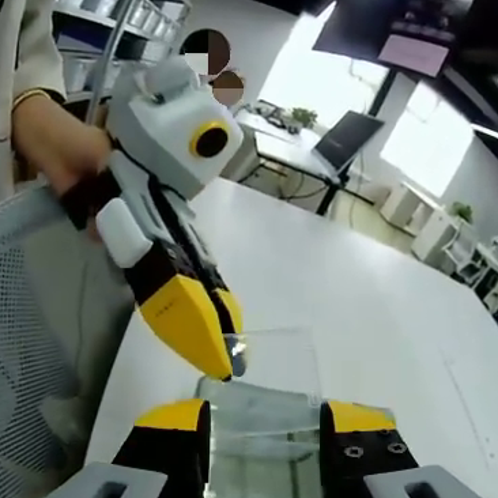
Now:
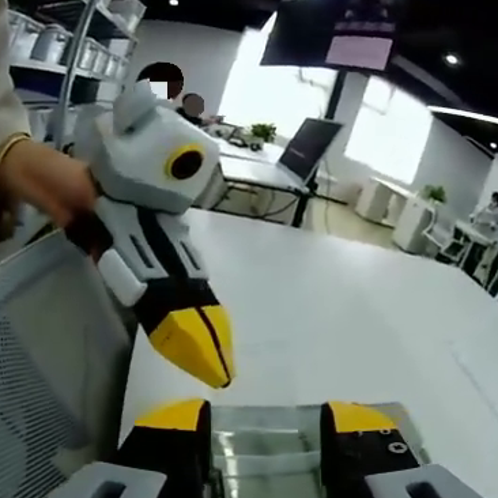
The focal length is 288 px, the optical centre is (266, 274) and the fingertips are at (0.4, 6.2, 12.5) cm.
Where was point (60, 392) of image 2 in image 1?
[55, 333]
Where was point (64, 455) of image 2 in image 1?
[53, 405]
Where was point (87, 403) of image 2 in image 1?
[82, 348]
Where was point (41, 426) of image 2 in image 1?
[32, 367]
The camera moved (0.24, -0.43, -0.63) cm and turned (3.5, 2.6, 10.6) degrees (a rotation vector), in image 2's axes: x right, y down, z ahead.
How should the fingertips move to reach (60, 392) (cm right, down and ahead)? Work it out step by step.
In image 1: (55, 333)
Lens distortion: too large to triangulate
Estimated depth ≈ 19.0 cm
Right of the camera ≈ -18.1 cm
Down from the camera ≈ 10.4 cm
From the fingertips = (right, down, depth) - fingertips = (-18.1, 10.4, 19.0) - (0.4, 6.2, 12.5) = (-18.5, 4.2, 6.5) cm
Would closing now pinch that exact spot? no
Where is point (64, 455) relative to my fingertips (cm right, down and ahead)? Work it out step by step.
In image 1: (53, 405)
Lens distortion: too large to triangulate
Estimated depth ≈ 16.1 cm
Right of the camera ≈ -16.9 cm
Down from the camera ≈ 15.2 cm
From the fingertips = (right, down, depth) - fingertips = (-16.9, 15.2, 16.1) - (0.4, 6.2, 12.5) = (-17.3, 9.0, 3.6) cm
Would closing now pinch that exact spot? no
